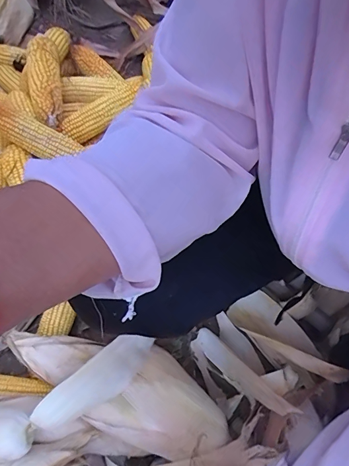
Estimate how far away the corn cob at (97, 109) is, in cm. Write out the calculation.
Edges: (64, 134), (144, 82)
Physical size ≈ 17.9 cm
Size in pixels = √((144 - 64)² + (134 - 82)²) = 95 px
Focal length ≈ 380 px
Distance = focal length · physical size / size in pixels = 380 · 17.9 / 95 = 71.6 cm
